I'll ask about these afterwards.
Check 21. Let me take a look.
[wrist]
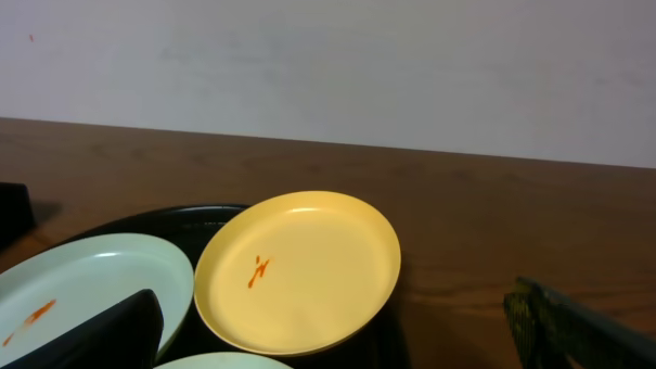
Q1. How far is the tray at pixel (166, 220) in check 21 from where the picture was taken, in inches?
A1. 15.5 in.

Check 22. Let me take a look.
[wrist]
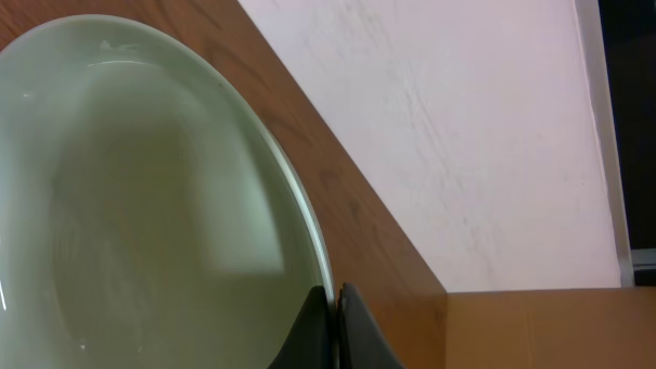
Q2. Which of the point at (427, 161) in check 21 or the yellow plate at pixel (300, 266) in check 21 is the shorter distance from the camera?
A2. The yellow plate at pixel (300, 266) in check 21.

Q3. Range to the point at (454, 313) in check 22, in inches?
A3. 33.6 in.

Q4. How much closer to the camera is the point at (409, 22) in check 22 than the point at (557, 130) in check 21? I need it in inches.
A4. 5.1 in.

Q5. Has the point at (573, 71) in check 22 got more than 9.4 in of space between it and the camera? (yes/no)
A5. Yes.

